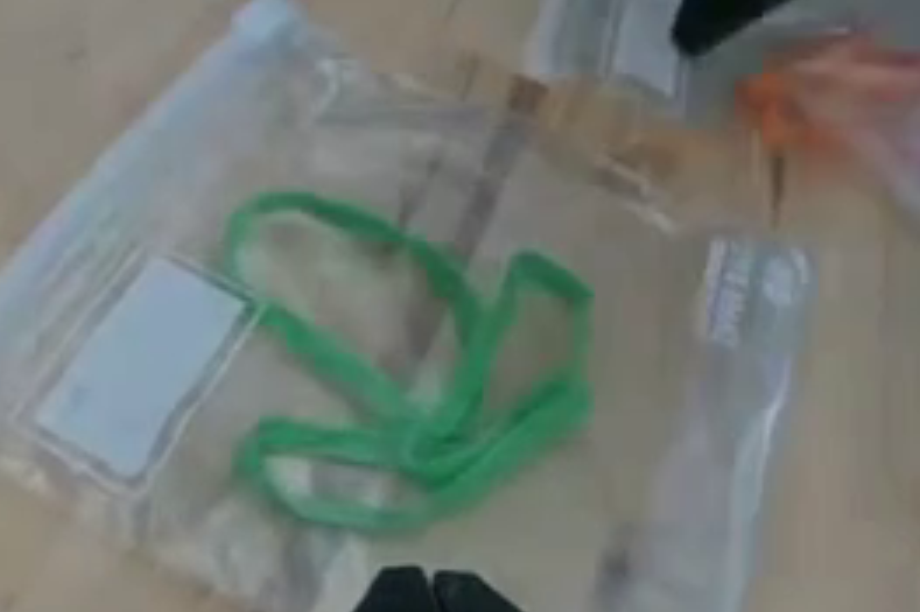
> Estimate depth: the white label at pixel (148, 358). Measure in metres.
0.213 m from the camera.
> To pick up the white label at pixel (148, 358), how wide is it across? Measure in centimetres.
Around 2.3 cm, I'd say.
